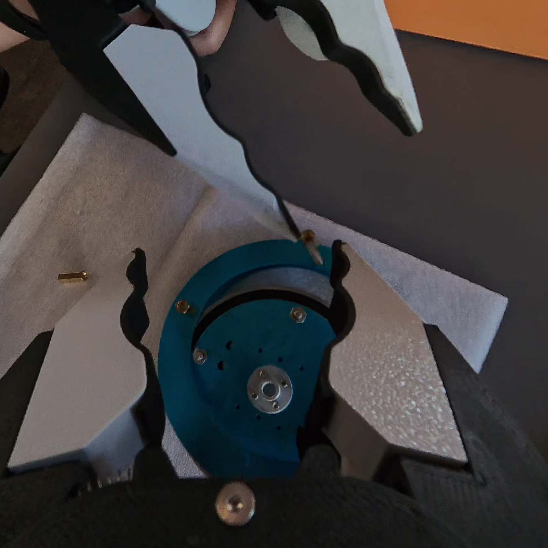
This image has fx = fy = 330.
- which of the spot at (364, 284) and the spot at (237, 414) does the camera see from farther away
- The spot at (237, 414)
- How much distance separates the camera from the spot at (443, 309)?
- 180 millimeters
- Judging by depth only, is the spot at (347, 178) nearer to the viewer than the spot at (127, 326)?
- No
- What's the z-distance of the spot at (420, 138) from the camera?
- 204 millimeters
